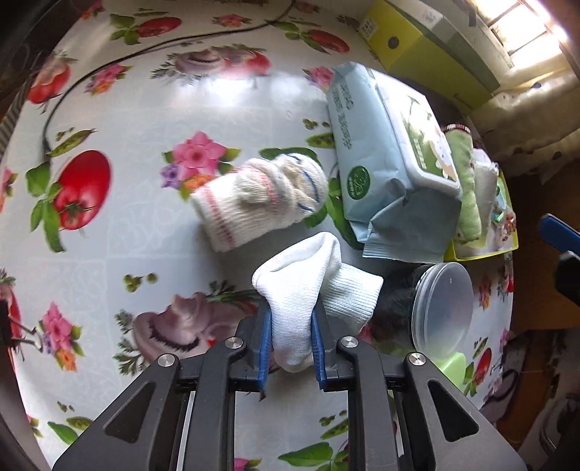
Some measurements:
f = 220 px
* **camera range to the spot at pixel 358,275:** 5 in
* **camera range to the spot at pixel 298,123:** 7 in
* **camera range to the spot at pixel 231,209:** 4 in
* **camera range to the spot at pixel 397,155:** 5 in
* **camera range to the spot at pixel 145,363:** 4 in
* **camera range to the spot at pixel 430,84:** 10 in
